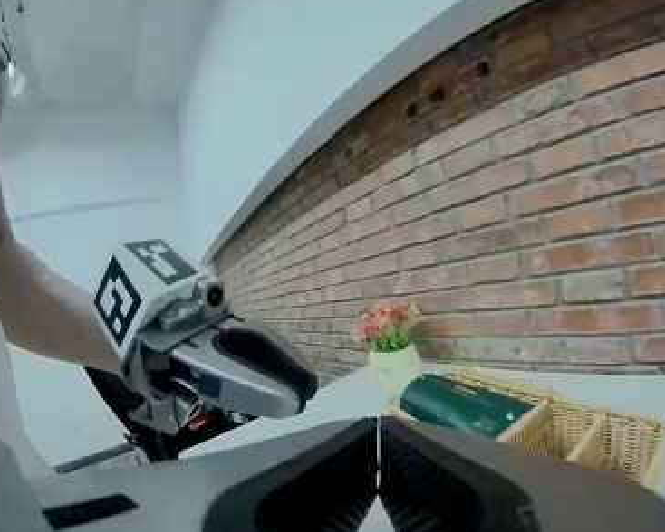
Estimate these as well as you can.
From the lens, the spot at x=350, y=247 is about 87.1 cm away.
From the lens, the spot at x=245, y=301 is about 192.8 cm away.
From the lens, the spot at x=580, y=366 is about 35.6 cm away.
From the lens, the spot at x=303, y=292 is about 117.7 cm away.
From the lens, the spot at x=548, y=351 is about 40.6 cm away.
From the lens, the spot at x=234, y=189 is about 128.0 cm away.
